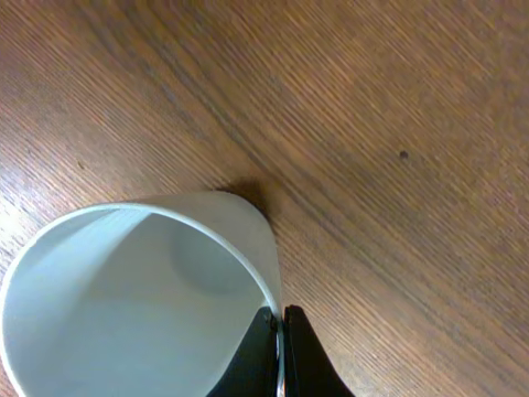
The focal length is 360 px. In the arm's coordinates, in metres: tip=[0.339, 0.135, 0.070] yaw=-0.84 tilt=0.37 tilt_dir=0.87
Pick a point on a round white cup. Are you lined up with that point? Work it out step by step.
Round white cup: pixel (142, 280)
Going straight down, the gripper lands at: (291, 253)
Gap right in the image ≈ -0.061 m
Gap up in the image ≈ -0.005 m
Image right, in the arm's axes = (cos(yaw), sin(yaw)) = (cos(-0.84), sin(-0.84)) = (0.667, -0.745)
Image up, in the arm's axes = (-sin(yaw), cos(yaw)) = (0.745, 0.667)
Move = gap right × image right + gap up × image up = -0.061 × (0.667, -0.745) + (-0.005) × (0.745, 0.667) = (-0.044, 0.042) m
Target = tip + move = (0.339, 0.135) + (-0.044, 0.042) = (0.295, 0.177) m
Length of the move = √((-0.044)² + 0.042²) = 0.061 m
Lined up (within 0.02 m)? 0.061 ≥ 0.02, so no
